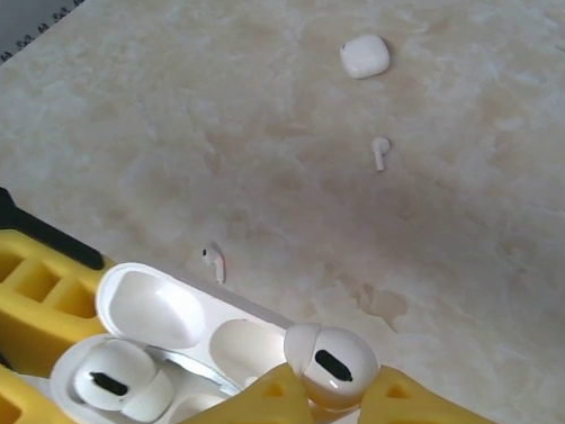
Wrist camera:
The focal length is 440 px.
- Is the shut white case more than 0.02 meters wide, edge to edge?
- yep
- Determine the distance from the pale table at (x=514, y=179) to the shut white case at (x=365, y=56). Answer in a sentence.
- The vector from the pale table to the shut white case has a length of 0.183 meters.
